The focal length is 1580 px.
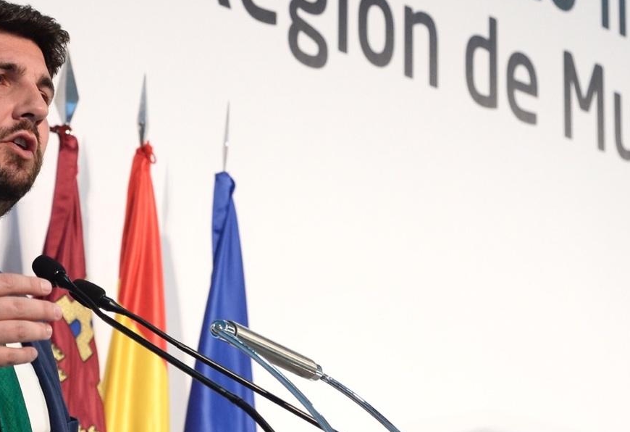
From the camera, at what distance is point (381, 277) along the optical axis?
4.64 meters

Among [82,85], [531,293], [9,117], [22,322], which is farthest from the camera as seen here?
[531,293]

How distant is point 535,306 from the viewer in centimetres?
511

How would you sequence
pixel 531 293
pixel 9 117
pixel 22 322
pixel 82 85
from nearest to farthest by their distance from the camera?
pixel 22 322 → pixel 9 117 → pixel 82 85 → pixel 531 293

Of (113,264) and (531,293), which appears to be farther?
(531,293)

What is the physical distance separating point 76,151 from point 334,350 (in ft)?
3.51

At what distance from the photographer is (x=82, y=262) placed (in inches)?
147

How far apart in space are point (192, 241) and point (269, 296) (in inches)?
11.1

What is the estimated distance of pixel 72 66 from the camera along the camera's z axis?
3.99m

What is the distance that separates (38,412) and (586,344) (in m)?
3.28

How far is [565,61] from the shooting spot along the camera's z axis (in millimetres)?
5453

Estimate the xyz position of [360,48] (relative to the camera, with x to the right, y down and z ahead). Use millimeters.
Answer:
(138, -503, 4772)

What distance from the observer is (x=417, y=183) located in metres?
4.84

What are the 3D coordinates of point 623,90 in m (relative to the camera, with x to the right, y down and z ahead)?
(1.09, -0.45, 5.64)

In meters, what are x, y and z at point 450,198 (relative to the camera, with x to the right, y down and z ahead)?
(0.42, -0.05, 4.93)

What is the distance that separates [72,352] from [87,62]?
81cm

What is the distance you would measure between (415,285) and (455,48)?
835mm

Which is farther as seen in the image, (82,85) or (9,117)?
(82,85)

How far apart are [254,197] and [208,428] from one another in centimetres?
73

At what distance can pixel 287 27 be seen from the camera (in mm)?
4570

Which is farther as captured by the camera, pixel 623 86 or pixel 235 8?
pixel 623 86

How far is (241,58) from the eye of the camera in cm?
442

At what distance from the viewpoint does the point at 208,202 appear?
14.0 feet
